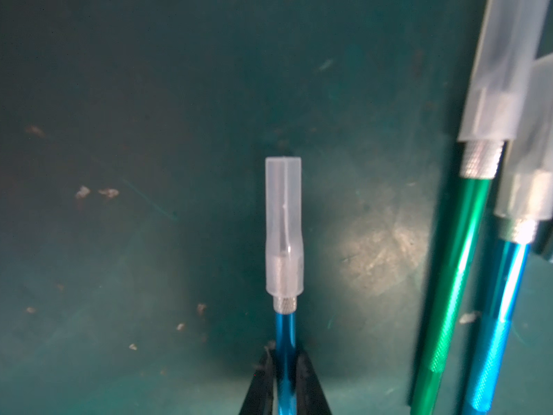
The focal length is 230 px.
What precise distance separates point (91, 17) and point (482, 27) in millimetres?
105

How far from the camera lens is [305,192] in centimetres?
7.5

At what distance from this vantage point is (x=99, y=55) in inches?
2.75

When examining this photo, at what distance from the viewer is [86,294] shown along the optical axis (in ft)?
0.293

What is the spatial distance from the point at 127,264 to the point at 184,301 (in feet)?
0.078

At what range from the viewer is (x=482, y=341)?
7.8 cm

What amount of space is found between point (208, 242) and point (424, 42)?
0.085 m

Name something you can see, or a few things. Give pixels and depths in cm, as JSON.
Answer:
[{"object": "green counter", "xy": [101, 107], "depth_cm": 7.3}, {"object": "blue carving knife", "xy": [285, 332], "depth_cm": 8.3}]

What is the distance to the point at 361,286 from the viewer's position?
0.081 metres

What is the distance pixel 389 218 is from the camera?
0.075m

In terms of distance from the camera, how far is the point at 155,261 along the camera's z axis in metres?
0.084

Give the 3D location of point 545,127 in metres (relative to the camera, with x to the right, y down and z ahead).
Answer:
(0.077, -0.021, 0.064)

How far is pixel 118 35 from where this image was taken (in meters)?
0.068

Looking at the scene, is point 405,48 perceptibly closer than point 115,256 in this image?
Yes

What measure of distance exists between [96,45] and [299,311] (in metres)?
0.100

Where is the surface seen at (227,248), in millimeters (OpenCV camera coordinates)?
(-17, 14, 81)

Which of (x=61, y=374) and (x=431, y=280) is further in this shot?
(x=61, y=374)
